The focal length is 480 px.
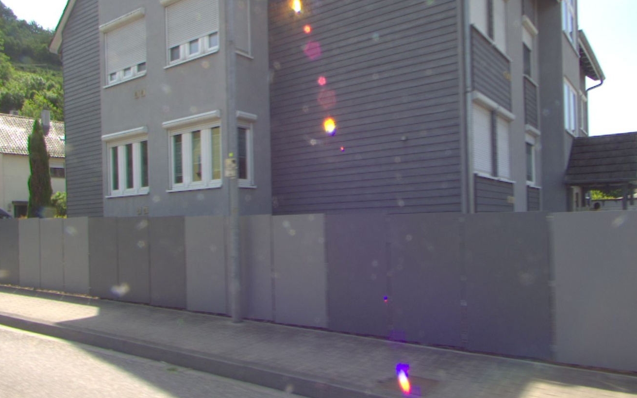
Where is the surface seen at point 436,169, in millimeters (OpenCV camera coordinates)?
(2089, -503, 8260)

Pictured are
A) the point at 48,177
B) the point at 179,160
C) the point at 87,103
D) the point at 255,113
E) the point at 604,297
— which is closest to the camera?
the point at 604,297

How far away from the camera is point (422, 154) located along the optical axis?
27.6 feet

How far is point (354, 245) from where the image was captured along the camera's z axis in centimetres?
580

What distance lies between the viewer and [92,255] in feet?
30.1

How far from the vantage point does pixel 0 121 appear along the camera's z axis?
45.6 meters

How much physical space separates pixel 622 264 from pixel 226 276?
16.7 feet

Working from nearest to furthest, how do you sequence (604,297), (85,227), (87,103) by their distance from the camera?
1. (604,297)
2. (85,227)
3. (87,103)

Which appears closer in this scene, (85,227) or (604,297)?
(604,297)

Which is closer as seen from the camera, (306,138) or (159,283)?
(159,283)

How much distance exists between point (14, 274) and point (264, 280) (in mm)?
7300

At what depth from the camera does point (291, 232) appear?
6390 mm

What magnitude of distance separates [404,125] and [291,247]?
356cm

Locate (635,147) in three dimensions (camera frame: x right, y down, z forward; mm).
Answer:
(8473, -1347, 12140)

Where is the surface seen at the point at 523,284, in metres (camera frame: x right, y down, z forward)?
(2.06, 0.82, 4.60)

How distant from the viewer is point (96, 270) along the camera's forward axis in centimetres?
908

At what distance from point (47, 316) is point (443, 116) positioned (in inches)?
273

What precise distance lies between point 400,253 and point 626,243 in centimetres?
228

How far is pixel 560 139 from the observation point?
494 inches

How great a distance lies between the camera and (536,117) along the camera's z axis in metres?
12.3

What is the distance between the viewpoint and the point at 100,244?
29.6ft

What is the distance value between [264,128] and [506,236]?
686 centimetres

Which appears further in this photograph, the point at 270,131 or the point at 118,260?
the point at 270,131
